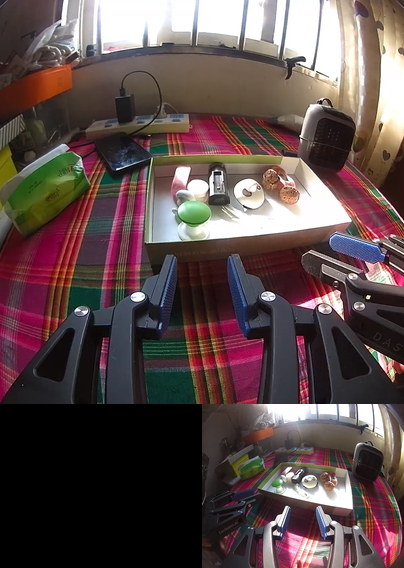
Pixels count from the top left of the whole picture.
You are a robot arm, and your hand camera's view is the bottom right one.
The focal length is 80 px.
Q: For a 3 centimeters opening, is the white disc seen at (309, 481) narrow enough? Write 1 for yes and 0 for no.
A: 0
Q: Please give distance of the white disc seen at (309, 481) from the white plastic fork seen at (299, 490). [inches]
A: 1.5 inches
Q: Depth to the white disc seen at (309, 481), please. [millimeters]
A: 217 millimeters
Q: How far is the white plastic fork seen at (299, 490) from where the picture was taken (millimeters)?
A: 219 millimeters
